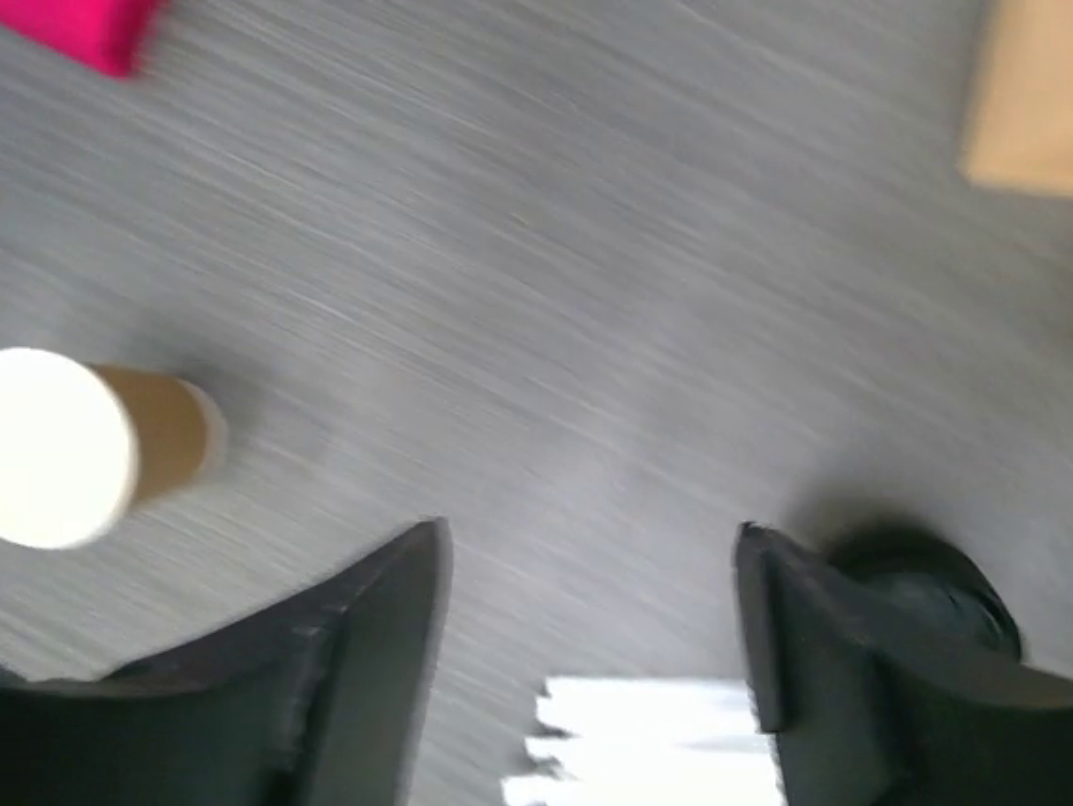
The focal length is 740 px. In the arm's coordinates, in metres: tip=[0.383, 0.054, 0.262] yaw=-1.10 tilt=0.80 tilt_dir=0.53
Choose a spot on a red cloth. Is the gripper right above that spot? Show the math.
Red cloth: pixel (98, 32)
Going straight down, the gripper lands at: (627, 449)
Offset right in the image ≈ -0.266 m
Offset up in the image ≈ 0.208 m
Image right, in the arm's axes = (cos(yaw), sin(yaw)) = (cos(-1.10), sin(-1.10)) = (0.454, -0.891)
Image up, in the arm's axes = (-sin(yaw), cos(yaw)) = (0.891, 0.454)
Move = offset right × image right + offset up × image up = -0.266 × (0.454, -0.891) + 0.208 × (0.891, 0.454) = (0.065, 0.331) m
New position = tip + move = (0.383, 0.054) + (0.065, 0.331) = (0.448, 0.385) m
Length of the move = √(0.065² + 0.331²) = 0.337 m
Lined up (within 0.02 m)? 0.337 ≥ 0.02, so no
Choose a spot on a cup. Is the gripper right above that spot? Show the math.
Cup: pixel (98, 437)
Going straight down, the gripper lands at: (627, 449)
Offset right in the image ≈ -0.226 m
Offset up in the image ≈ 0.010 m
Image right, in the arm's axes = (cos(yaw), sin(yaw)) = (cos(-1.10), sin(-1.10)) = (0.454, -0.891)
Image up, in the arm's axes = (-sin(yaw), cos(yaw)) = (0.891, 0.454)
Move = offset right × image right + offset up × image up = -0.226 × (0.454, -0.891) + 0.010 × (0.891, 0.454) = (-0.094, 0.206) m
New position = tip + move = (0.383, 0.054) + (-0.094, 0.206) = (0.289, 0.260) m
Length of the move = √((-0.094)² + 0.206²) = 0.226 m
Lined up (within 0.02 m)? 0.226 ≥ 0.02, so no
